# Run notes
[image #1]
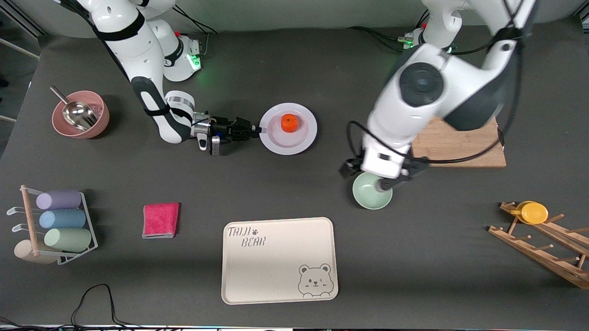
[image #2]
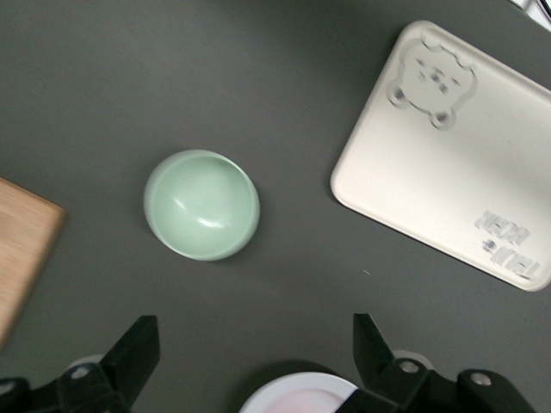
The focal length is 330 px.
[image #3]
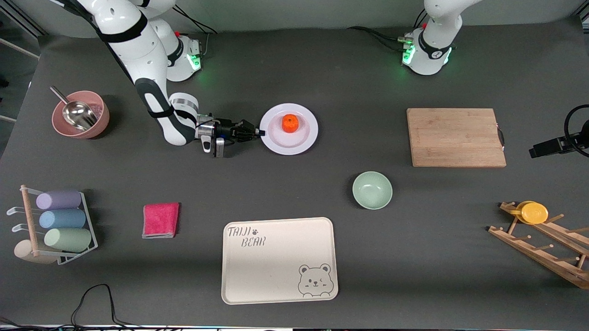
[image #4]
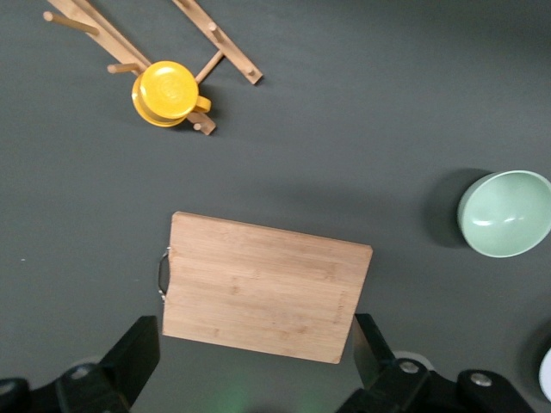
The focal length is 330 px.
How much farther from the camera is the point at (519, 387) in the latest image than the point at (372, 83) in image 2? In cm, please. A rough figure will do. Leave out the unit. 18
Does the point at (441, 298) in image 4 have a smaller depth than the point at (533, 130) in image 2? Nope
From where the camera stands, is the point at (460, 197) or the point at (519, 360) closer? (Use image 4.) point at (460, 197)
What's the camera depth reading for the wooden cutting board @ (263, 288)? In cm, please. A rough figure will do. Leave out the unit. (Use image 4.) 57
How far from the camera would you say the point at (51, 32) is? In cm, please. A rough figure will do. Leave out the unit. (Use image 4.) 47
